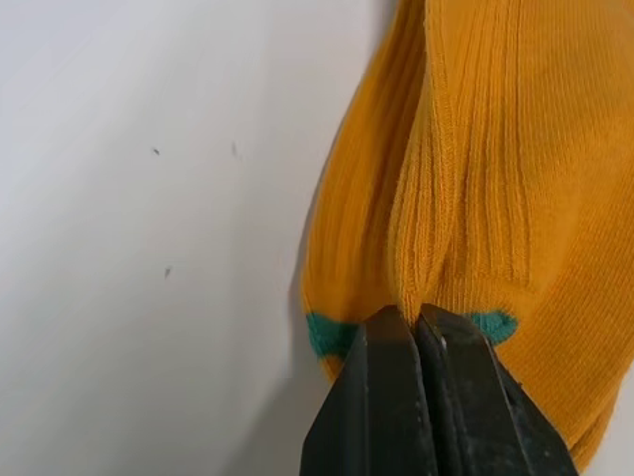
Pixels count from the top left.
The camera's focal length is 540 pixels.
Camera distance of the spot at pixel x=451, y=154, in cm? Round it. About 11 cm.
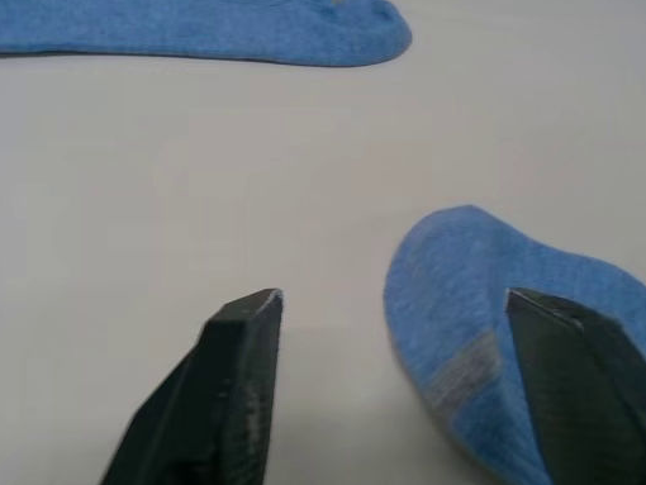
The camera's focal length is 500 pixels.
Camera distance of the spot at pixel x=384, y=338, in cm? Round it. About 12 cm.
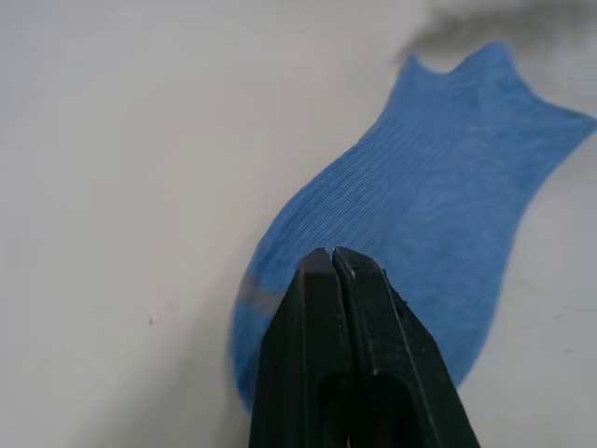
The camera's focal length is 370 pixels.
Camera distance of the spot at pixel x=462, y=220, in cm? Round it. About 14 cm.
